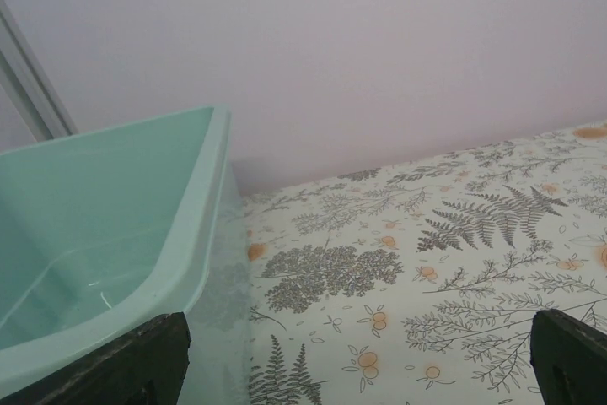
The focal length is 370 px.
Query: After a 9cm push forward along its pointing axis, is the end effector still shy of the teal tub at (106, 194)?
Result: Yes
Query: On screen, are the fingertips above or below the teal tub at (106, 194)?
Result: The fingertips appear below the teal tub at (106, 194) in the photo.
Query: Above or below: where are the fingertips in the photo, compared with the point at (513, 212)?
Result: In the photo, the fingertips are below the point at (513, 212).
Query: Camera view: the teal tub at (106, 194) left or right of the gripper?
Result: Confirmed: left.
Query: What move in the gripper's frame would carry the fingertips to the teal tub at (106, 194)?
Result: Move 22.8cm left, 6.2cm down and 22.7cm forward.
